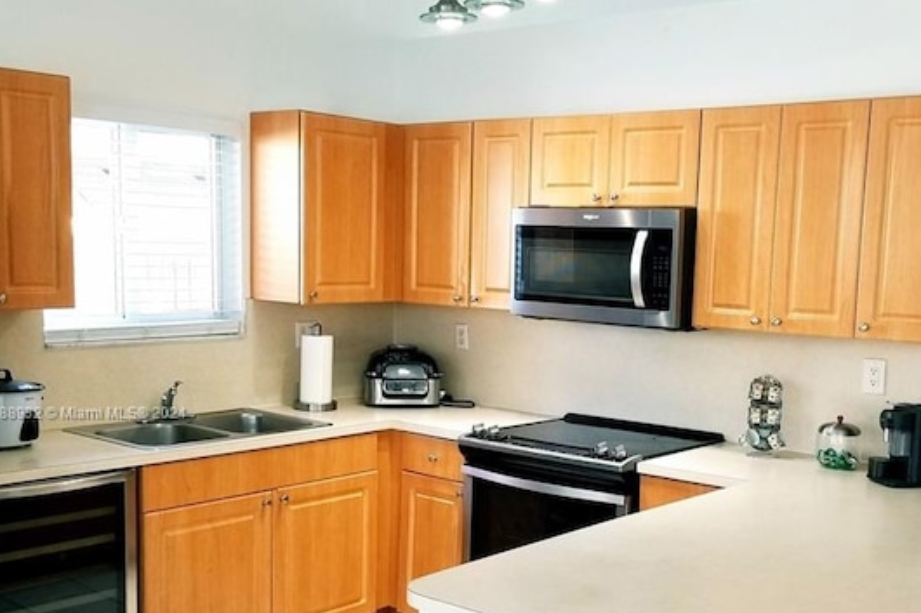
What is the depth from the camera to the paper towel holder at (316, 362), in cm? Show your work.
Edges: (316, 322), (315, 412)
Actual size across the line of sight: about 37.6 cm
Apparent size = sqrt((316 - 315)^2 + (412 - 322)^2) = 90 px
Focal length: about 1150 px
Depth = focal length * actual size / apparent size = 1150 * 37.6 / 90 = 480.4 cm
